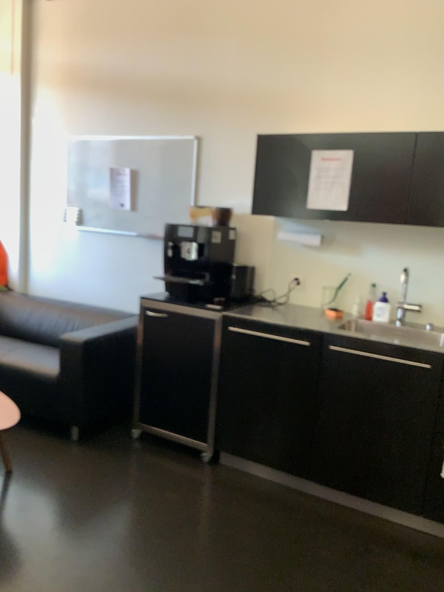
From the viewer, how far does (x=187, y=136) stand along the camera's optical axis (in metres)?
3.39

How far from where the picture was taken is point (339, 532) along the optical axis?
7.62 feet

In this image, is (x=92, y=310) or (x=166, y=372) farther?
(x=92, y=310)

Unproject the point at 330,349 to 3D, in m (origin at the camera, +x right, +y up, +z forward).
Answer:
(0.52, -0.27, 2.44)

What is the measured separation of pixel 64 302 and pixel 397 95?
9.49 ft

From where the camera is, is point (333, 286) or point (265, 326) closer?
point (265, 326)

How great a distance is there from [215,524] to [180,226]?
1.71 meters

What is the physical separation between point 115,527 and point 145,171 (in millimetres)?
2343

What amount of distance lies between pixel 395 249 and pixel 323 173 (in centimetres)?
63

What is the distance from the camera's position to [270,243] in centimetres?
320

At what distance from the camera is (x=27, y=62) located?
13.2 ft

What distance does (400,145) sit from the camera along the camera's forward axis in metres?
2.43

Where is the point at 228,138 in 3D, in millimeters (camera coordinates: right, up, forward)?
(39, 1009, 3246)

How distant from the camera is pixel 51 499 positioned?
2.40 meters

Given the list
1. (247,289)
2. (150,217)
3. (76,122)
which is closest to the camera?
(247,289)

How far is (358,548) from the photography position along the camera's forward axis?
2229 millimetres

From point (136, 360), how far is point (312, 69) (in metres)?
2.03

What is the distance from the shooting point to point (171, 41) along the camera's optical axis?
11.1 ft

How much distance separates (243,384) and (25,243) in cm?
252

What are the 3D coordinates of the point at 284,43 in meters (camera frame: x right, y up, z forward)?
(0.37, 1.51, 3.01)

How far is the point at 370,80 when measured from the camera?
2787mm

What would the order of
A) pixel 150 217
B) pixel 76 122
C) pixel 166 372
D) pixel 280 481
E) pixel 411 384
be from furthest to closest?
1. pixel 76 122
2. pixel 150 217
3. pixel 166 372
4. pixel 280 481
5. pixel 411 384

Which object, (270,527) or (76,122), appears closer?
(270,527)
